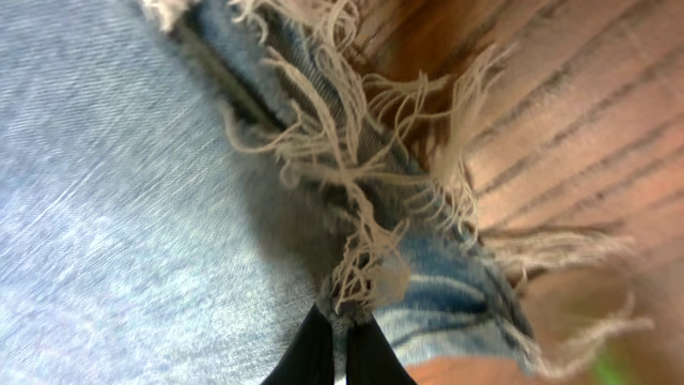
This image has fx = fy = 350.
In this image, the depth of the spot at pixel <305, 287> is roughly 108 millimetres.
The depth of the spot at pixel <273, 241> is 99 millimetres.
Relative to the camera, the spot at pixel <379, 275> sits at a depth of 97 millimetres.
The distance from the spot at pixel <305, 287> to the spot at pixel <273, 241> is 20 millimetres.
The camera is separated from the spot at pixel <591, 168> by 75 millimetres.
